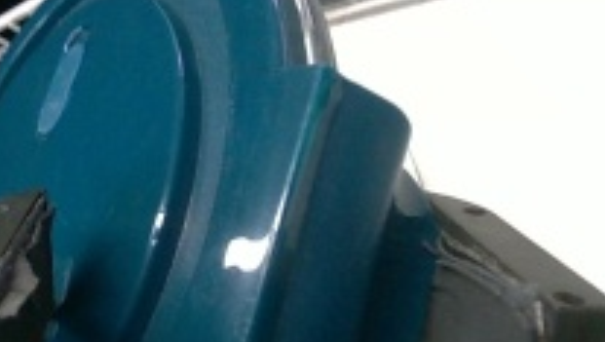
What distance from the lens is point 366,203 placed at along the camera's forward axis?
0.241ft

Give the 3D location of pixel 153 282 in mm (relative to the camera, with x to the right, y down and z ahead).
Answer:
(-19, 14, 79)

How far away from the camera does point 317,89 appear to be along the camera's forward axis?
71 mm

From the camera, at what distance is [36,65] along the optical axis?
0.157m

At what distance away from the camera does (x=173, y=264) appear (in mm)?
80

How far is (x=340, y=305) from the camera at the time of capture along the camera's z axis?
0.070 metres

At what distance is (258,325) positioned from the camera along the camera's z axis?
6.4 cm

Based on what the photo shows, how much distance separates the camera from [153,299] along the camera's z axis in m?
0.080

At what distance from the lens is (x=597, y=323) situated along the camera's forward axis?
72mm

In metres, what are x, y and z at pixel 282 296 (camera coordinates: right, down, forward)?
(-0.002, 0.013, 0.066)

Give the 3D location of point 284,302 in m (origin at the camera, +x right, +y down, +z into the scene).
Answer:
(-0.002, 0.014, 0.066)

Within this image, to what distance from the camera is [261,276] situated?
65 mm

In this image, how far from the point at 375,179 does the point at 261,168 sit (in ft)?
0.045
